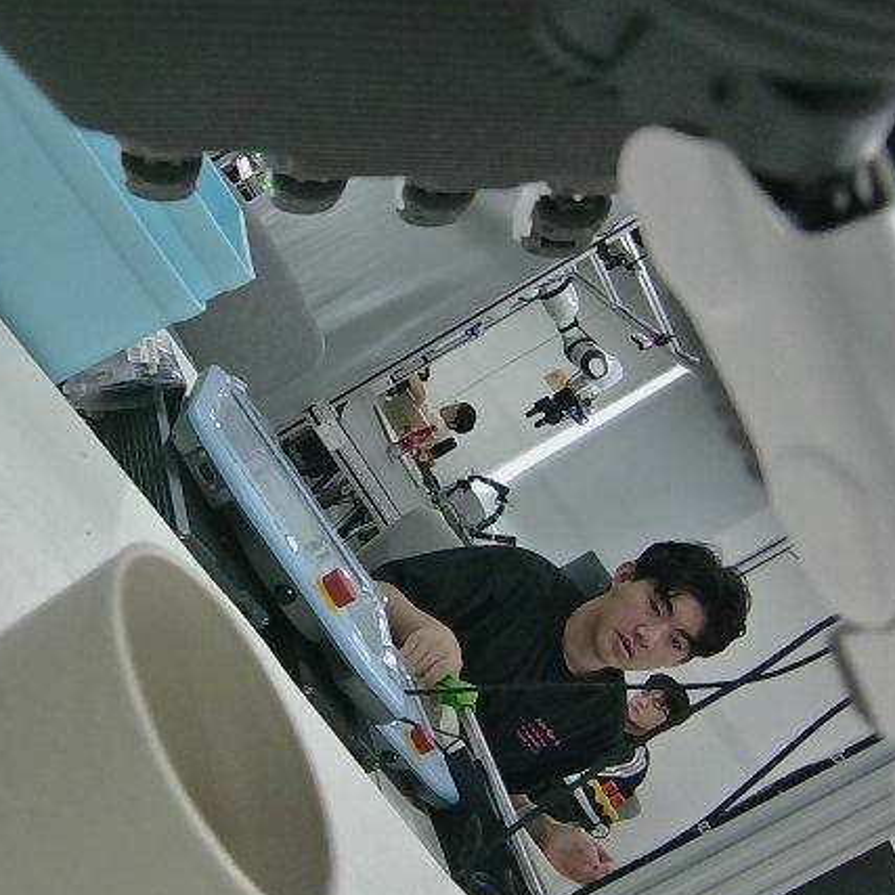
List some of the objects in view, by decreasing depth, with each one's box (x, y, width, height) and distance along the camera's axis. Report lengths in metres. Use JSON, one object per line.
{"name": "clear plastic bag", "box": [61, 331, 123, 82], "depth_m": 0.778}
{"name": "red emergency stop button", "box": [319, 568, 39, 42], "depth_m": 0.731}

